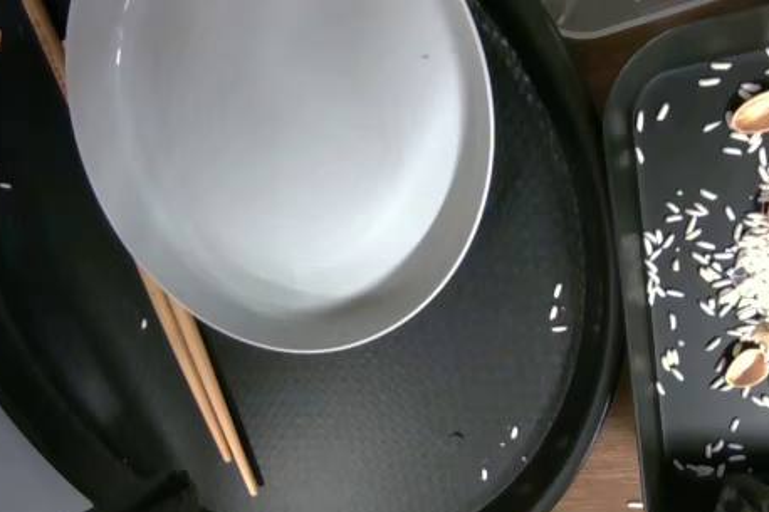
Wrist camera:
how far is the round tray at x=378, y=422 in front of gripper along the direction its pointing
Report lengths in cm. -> 14.9 cm
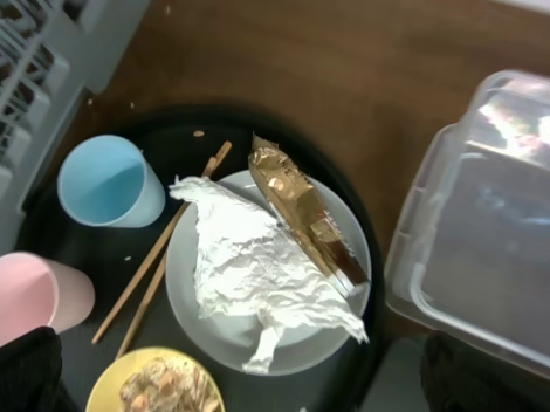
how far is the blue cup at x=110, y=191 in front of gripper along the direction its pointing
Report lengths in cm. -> 26.8 cm
